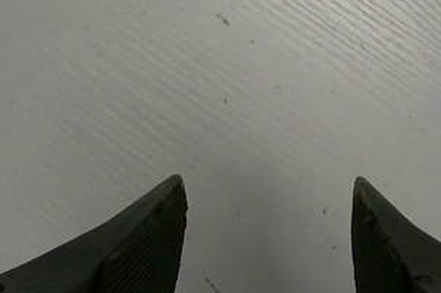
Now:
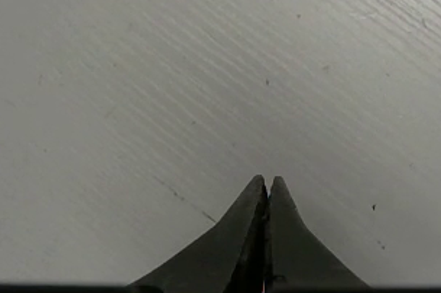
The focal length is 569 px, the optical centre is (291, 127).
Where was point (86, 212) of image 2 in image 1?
[56, 228]
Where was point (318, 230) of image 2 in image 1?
[275, 234]
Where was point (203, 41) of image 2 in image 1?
[166, 65]
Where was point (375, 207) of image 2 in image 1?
[325, 211]
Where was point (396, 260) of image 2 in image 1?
[347, 259]
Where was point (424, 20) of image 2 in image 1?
[362, 44]
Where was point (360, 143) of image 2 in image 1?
[311, 154]
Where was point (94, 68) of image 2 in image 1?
[64, 92]
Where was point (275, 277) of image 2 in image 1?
on the gripper
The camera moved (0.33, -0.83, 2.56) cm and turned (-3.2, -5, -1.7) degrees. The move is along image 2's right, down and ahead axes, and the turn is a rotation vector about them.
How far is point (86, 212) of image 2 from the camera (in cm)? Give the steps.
Same point in image 1: (56, 228)
Lens distortion: small
Corrected for the turn = (56, 228) rotated by (3.2, 5, 1.7) degrees = (112, 187)
Parallax in x = 112 − 86 = 26 px
Pixels from centre = 112 − 291 = -179 px
Depth = (focal length × move right − pixels from centre × move ahead) ÷ parallax = (569 × 0.33 − (-179) × 2.56) ÷ 26 = (187.77 − (-458.24)) ÷ 26 = 646.01 ÷ 26 = 24.8 cm
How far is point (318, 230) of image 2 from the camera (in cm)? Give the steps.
Same point in image 1: (275, 234)
Lens distortion: small
Corrected for the turn = (275, 234) rotated by (3.2, 5, 1.7) degrees = (322, 202)
Parallax in y = 202 − 230 = -28 px
Pixels from centre = 202 − 127 = 75 px
Depth = (focal length × move down − pixels from centre × move ahead) ÷ parallax = (569 × (-0.83) − 75 × 2.56) ÷ (-28) = (-472.27 − 192) ÷ (-28) = -664.27 ÷ (-28) = 23.7 cm
